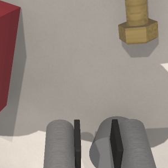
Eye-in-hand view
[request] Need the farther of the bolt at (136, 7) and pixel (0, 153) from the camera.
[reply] pixel (0, 153)
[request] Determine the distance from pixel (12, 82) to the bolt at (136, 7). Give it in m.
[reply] 0.071
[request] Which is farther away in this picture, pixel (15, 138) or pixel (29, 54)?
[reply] pixel (15, 138)
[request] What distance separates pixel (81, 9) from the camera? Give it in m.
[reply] 0.124
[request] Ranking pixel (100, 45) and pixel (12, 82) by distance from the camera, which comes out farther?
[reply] pixel (12, 82)
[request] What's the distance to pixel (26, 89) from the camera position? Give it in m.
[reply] 0.148
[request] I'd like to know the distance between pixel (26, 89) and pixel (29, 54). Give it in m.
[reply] 0.019
